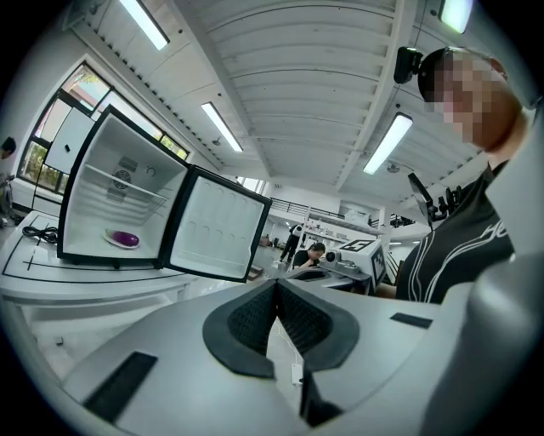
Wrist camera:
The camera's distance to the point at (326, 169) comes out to 2.75 metres.
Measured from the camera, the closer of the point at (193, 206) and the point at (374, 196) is the point at (193, 206).
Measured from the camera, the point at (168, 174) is 0.50 metres away.
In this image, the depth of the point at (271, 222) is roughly 3.80 metres.
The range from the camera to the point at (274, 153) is 2.85 metres.
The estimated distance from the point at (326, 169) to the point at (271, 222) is 2.10 metres.
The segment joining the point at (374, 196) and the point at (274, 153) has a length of 2.81 metres.
